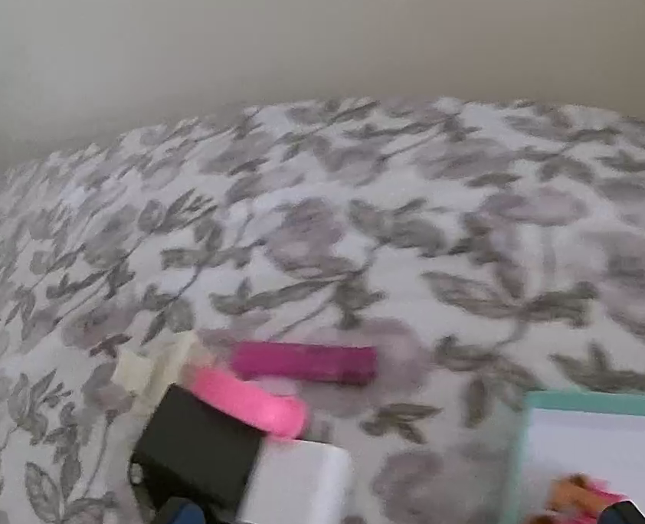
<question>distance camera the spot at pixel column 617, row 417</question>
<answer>It's 169 millimeters away.</answer>
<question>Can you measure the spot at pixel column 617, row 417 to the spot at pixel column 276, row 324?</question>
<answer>Around 194 millimeters, point to point.</answer>
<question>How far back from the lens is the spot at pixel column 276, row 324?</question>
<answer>Maybe 281 millimeters.</answer>
